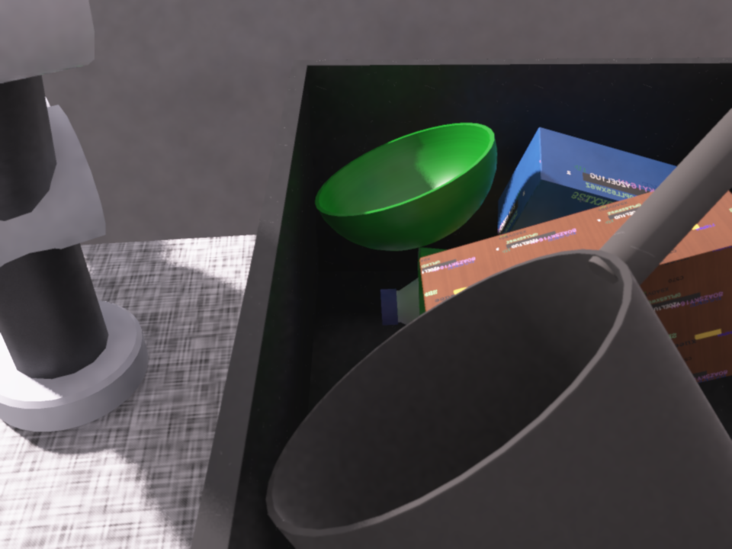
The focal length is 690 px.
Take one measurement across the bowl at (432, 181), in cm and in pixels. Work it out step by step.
Actual size ≈ 12.4 cm
Edge pixels: (335, 230), (496, 149)
Size in pixels = √((496 - 335)² + (230 - 149)²) = 180 px
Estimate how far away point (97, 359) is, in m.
0.56
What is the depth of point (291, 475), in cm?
30.5
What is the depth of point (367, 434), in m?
0.35
